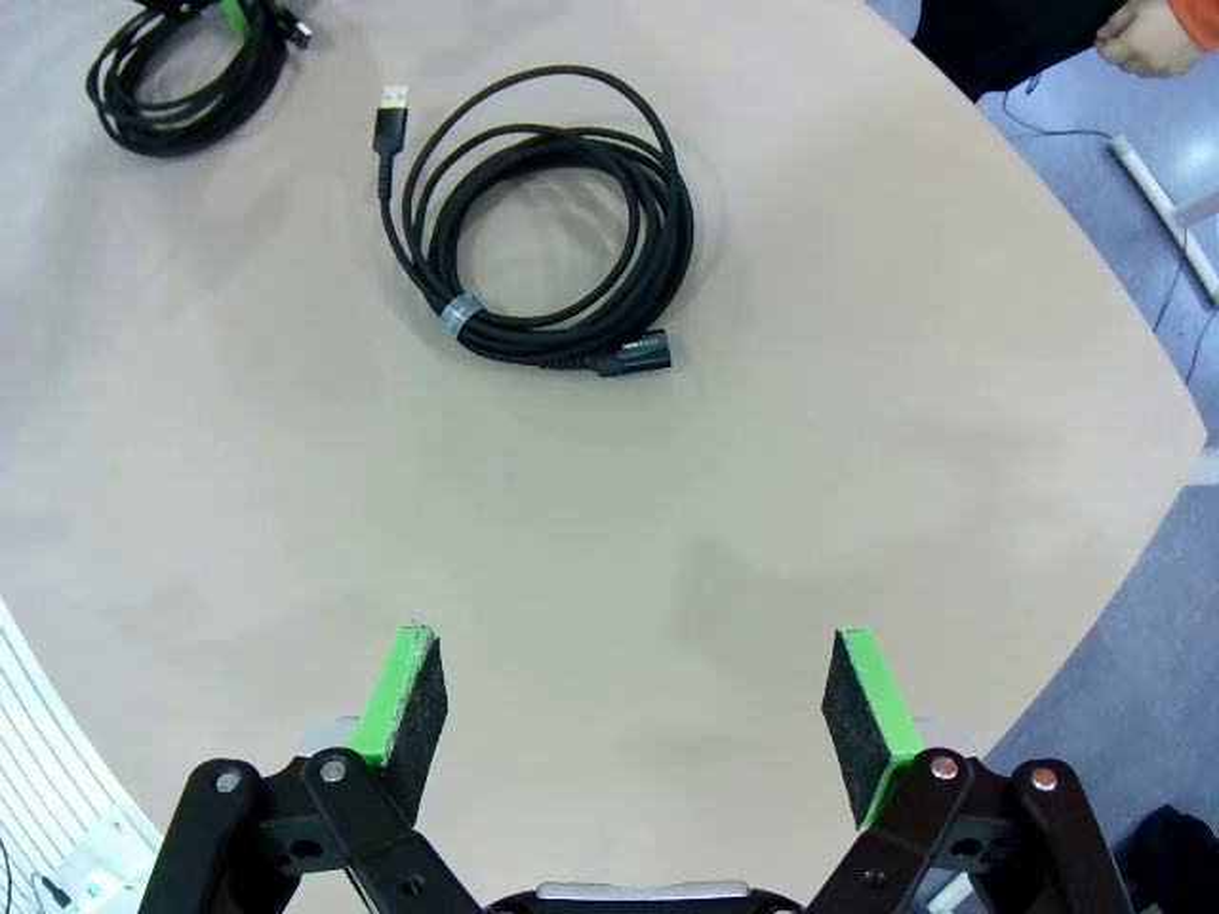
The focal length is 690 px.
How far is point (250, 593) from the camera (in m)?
0.289
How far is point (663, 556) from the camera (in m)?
0.295
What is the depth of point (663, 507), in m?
0.296
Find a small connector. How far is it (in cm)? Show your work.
Position in the image: (644, 353)
Edges: (587, 364), (669, 347)
Apparent size = sqrt((669 - 587)**2 + (364 - 347)**2) = 84 px
True size ~ 3.5 cm
Depth = focal length * true size / apparent size = 690 * 3.5 / 84 = 28.8 cm
